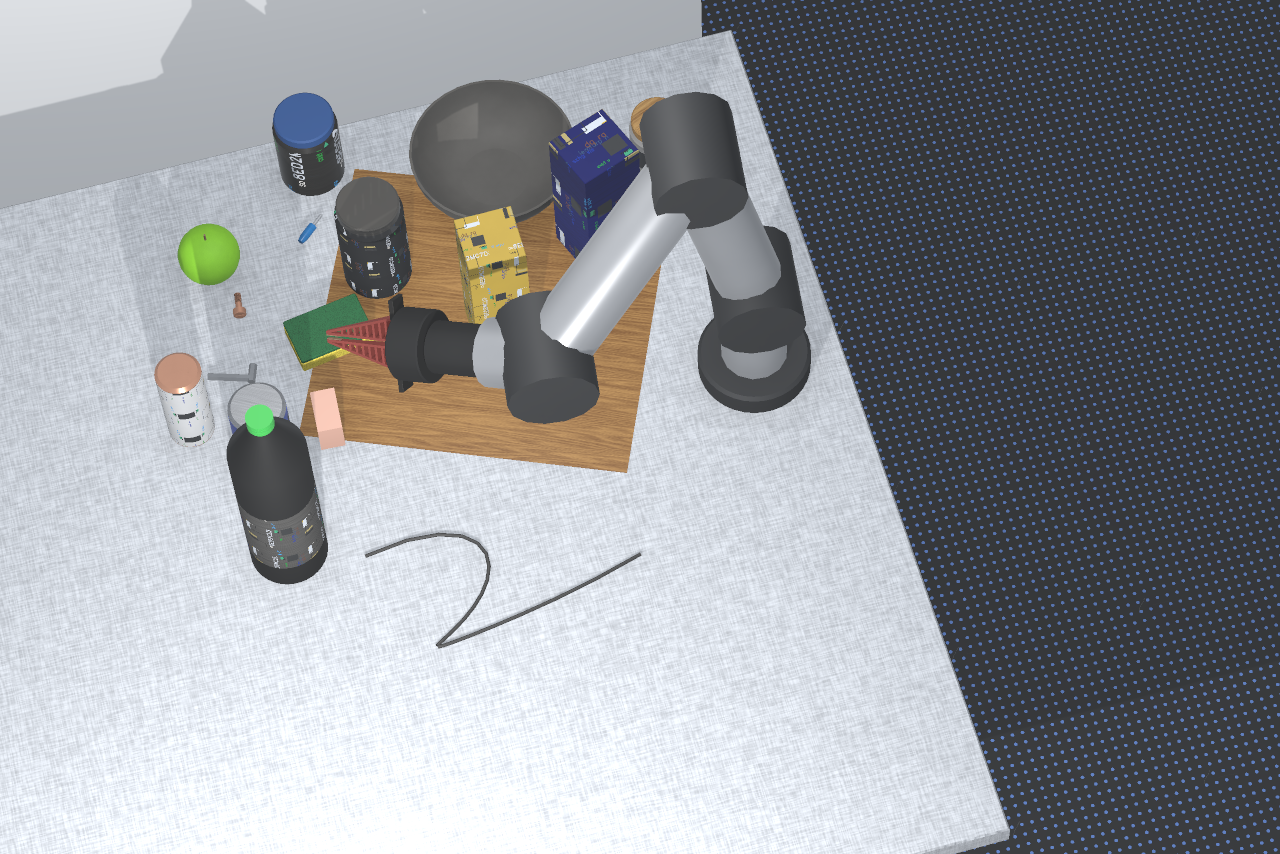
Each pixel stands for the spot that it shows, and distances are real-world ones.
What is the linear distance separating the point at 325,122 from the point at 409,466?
421 millimetres

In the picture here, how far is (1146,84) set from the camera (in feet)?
19.07

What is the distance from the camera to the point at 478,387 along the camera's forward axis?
4547 millimetres

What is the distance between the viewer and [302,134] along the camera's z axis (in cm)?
458.0

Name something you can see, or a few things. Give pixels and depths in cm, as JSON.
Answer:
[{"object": "jar", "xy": [308, 144], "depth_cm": 457.9}, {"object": "hex key", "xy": [236, 377], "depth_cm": 455.3}]

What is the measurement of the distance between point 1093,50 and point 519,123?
1421mm

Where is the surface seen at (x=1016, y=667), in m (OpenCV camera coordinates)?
(0.512, 0.327, 5.367)

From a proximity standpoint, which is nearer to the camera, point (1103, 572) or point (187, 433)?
point (187, 433)

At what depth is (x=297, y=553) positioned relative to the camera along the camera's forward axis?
437.3 cm

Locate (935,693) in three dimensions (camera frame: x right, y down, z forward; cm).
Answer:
(32.6, 29.4, 434.8)

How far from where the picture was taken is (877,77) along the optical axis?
5832 mm

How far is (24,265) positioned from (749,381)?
0.87m

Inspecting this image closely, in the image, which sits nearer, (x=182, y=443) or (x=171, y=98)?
(x=182, y=443)

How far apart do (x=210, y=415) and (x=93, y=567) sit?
0.22 m

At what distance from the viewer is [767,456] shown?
449.5cm

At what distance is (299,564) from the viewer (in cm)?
439.7

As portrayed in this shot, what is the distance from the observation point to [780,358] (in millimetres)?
4491

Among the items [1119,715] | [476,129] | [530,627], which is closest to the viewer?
[530,627]
